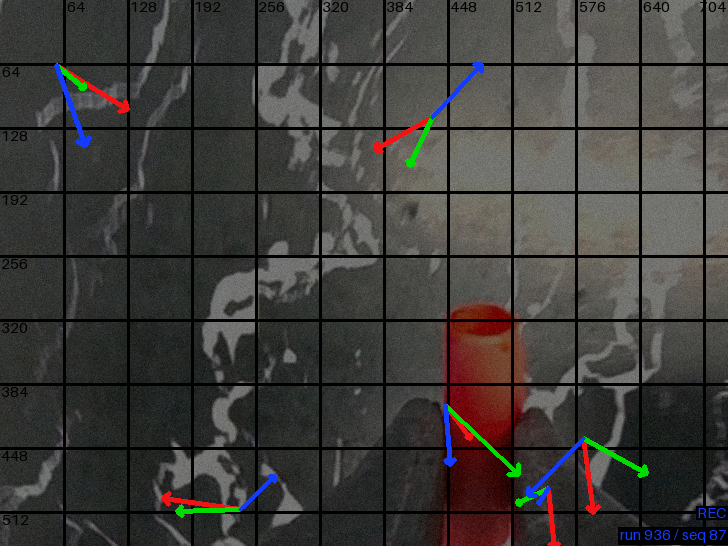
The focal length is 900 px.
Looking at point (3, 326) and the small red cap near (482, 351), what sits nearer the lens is the small red cap near (482, 351).
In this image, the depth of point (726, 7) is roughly 300 mm.
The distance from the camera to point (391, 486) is 104 mm.
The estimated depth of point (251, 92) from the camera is 299 mm.
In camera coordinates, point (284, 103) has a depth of 299 mm.
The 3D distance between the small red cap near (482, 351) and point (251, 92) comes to 191 mm.
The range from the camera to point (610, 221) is 300 mm.
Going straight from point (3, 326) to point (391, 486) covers 226 mm.
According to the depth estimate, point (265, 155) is 299 mm from the camera.
